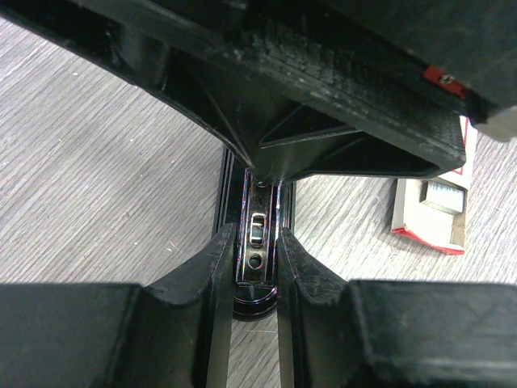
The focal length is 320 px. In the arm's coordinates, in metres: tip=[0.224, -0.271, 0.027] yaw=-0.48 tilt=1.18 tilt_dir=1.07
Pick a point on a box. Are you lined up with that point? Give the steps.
Box: pixel (430, 217)
Going straight down, the gripper lands at: (253, 231)
Offset right in the picture ≈ 0.096 m
Offset up in the picture ≈ 0.011 m
Picture right, in the arm's axes = (cos(yaw), sin(yaw)) = (cos(-0.48), sin(-0.48)) = (0.887, -0.462)
Picture up, in the arm's axes = (-sin(yaw), cos(yaw)) = (0.462, 0.887)
Move = offset right × picture right + offset up × picture up = 0.096 × (0.887, -0.462) + 0.011 × (0.462, 0.887) = (0.090, -0.035) m
Target = tip + move = (0.224, -0.271) + (0.090, -0.035) = (0.314, -0.306) m
Distance to move = √(0.090² + (-0.035)²) = 0.097 m
Lined up (within 0.02 m)? 0.097 ≥ 0.02, so no
